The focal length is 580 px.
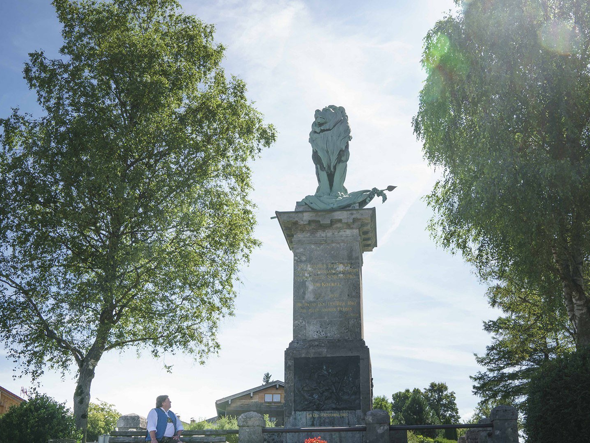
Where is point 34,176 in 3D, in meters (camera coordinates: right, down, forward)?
(-8.71, -1.51, 19.50)

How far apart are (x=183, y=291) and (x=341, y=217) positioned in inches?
316

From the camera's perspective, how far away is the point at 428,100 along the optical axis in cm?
1857

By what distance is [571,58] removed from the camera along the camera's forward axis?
16.2 metres

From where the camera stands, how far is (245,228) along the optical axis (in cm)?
2279

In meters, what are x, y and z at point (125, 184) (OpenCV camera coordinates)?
(-5.60, -1.21, 19.17)

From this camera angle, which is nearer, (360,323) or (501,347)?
(360,323)

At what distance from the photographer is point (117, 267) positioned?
18849 millimetres

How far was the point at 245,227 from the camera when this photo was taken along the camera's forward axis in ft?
74.8

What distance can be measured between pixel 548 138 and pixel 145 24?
16.0 meters

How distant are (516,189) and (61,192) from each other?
47.2 ft

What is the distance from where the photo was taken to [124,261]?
1842cm

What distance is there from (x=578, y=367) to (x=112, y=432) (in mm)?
9635

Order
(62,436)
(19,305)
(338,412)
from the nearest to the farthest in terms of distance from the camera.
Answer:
(338,412)
(62,436)
(19,305)

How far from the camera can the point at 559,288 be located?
1754cm

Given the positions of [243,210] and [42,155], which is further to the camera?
[243,210]

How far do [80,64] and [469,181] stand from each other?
14.3 m

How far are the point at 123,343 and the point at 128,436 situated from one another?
7622mm

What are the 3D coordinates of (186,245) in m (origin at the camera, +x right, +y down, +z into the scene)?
(-3.87, 0.87, 20.76)

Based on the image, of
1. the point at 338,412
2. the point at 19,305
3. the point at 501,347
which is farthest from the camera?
the point at 501,347

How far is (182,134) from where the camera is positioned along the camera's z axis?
69.3 feet

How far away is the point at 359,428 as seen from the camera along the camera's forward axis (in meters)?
10.3

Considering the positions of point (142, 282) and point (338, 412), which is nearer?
point (338, 412)
